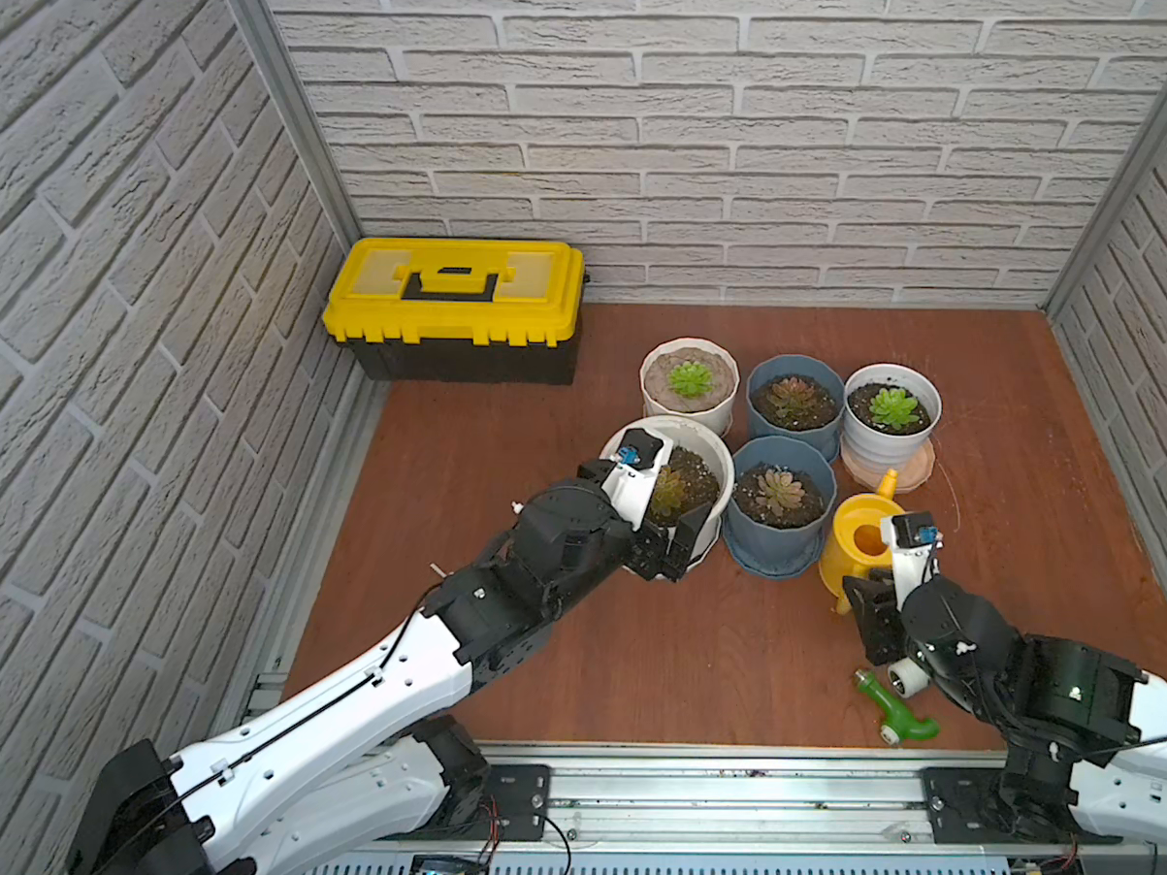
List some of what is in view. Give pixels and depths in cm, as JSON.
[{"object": "green pipe fitting", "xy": [898, 725], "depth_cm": 79.4}, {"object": "aluminium rail frame", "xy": [810, 831], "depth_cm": 74.8}, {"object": "yellow black toolbox", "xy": [507, 312], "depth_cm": 102.2}]
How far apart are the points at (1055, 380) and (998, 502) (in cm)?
27.0
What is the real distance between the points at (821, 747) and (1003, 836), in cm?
19.8
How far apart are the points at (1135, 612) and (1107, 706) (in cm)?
45.0
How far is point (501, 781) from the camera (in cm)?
77.3
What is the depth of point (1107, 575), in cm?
92.8
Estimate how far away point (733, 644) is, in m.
0.867
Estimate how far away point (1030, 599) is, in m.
0.900
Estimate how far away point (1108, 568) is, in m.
0.935
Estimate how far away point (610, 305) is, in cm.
125.3
